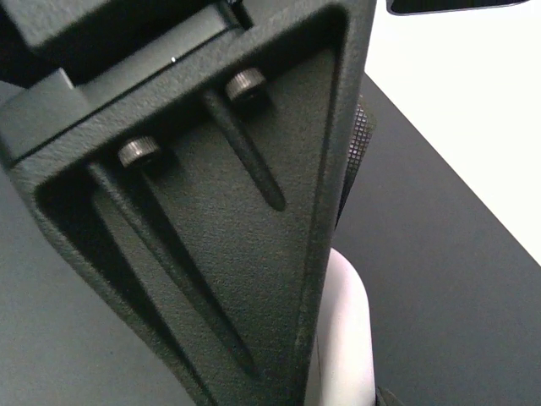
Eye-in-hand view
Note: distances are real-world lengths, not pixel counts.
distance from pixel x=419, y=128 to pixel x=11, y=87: 0.662 m
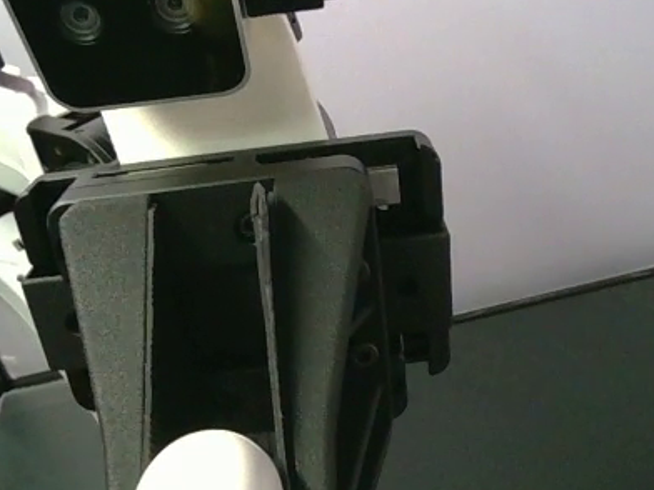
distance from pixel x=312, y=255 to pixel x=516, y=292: 0.770 m
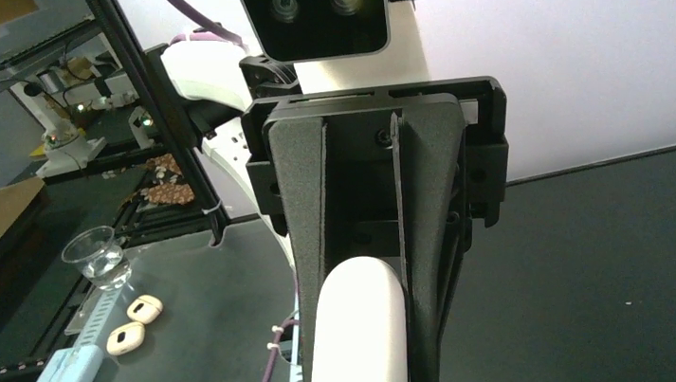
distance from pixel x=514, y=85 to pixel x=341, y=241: 0.666 m
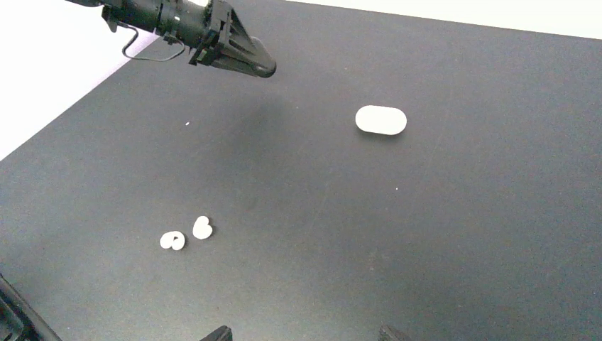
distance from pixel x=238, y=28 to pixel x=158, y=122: 0.214 m
